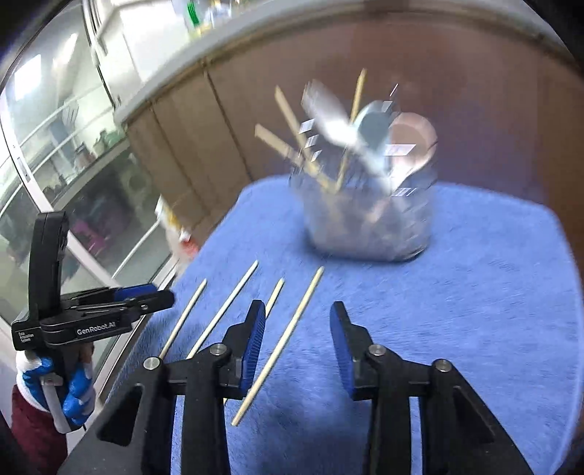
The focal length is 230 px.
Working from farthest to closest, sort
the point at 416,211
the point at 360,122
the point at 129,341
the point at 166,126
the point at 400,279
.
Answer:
the point at 129,341
the point at 166,126
the point at 400,279
the point at 416,211
the point at 360,122

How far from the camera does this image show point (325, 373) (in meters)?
0.18

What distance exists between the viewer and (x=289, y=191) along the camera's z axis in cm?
38.8

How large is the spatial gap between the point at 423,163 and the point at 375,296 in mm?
135

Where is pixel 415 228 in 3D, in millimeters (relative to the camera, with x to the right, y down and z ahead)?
(114, -20, 195)

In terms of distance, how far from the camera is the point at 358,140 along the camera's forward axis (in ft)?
0.50

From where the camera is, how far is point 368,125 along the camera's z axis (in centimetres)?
15.1

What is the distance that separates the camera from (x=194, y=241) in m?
0.97

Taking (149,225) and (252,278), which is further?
(149,225)

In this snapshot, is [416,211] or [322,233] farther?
[322,233]

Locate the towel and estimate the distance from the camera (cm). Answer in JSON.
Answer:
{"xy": [475, 292], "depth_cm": 17.7}

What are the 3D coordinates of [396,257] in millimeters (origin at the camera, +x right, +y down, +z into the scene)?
(107, 9, 224)

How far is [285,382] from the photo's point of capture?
0.18 metres

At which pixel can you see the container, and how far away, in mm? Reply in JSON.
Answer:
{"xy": [369, 219], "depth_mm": 201}

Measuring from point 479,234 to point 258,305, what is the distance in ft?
0.91

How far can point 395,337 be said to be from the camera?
181mm

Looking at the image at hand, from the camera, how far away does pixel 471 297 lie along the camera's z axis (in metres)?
0.17

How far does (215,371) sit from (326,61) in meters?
0.35

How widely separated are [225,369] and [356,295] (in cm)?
17.7
